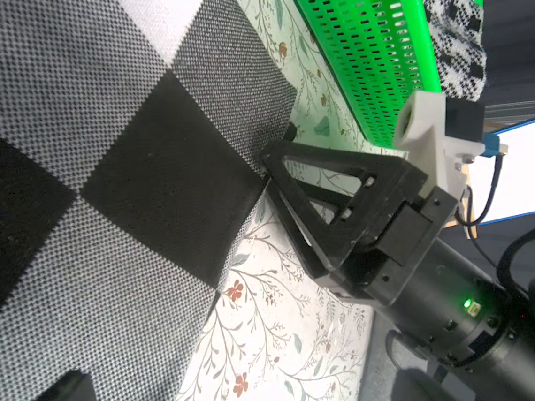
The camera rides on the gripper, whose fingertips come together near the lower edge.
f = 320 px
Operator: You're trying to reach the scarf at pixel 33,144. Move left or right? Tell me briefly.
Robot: Hmm, left.
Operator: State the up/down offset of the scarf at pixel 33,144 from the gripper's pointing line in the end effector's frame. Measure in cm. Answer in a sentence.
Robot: It's 5.4 cm up.
